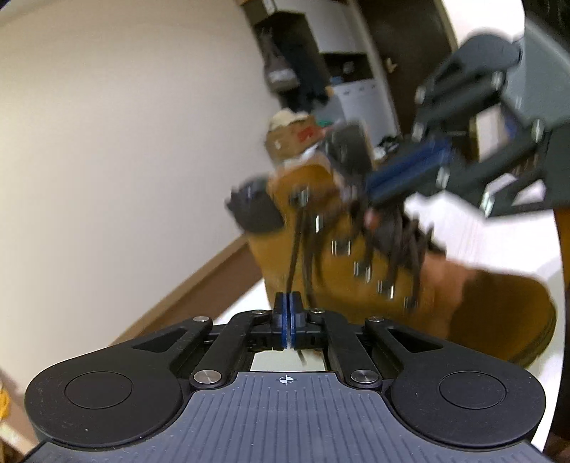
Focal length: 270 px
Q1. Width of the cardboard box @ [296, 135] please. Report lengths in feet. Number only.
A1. 0.9

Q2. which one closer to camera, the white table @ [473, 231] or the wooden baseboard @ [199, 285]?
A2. white table

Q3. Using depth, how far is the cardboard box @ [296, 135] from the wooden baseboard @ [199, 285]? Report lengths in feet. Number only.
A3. 4.6

